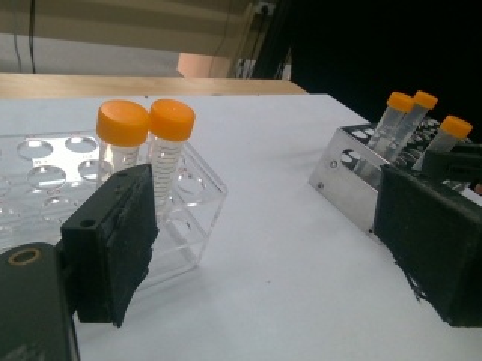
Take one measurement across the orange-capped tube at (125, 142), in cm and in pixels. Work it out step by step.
Physical span ≈ 1.7 cm
Edge pixels: (101, 142), (143, 142)
Span in pixels = 143 - 101 = 42 px
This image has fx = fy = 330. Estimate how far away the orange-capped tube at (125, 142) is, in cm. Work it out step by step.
Depth = focal length * physical span / span in pixels = 330 * 1.7 / 42 = 13.4 cm
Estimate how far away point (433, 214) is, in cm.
7.6
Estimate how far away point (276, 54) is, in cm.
152.2
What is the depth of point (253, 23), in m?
1.755
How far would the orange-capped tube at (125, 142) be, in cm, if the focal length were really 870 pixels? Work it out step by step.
Depth = focal length * physical span / span in pixels = 870 * 1.7 / 42 = 35.2 cm
